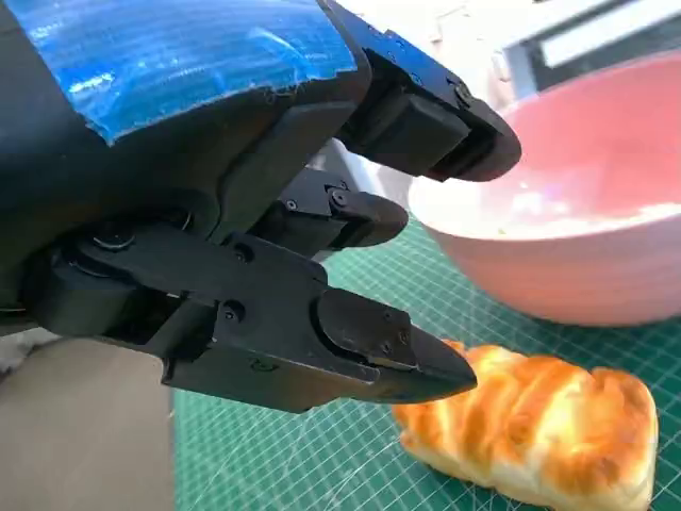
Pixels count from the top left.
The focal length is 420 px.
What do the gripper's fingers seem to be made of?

They seem to be made of hard plastic or metal.

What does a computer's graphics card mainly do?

It mainly produces the images that are shown on the screen.

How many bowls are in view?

There is one bowl in view.

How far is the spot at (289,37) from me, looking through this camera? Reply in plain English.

The z-distance from the camera to the spot at (289,37) is 64 mm.

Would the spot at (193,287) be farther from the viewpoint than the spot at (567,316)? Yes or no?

No

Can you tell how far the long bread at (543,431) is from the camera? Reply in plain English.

The distance between the lens and the long bread at (543,431) is 156 mm.

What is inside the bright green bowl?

The bowl is pink, not green.

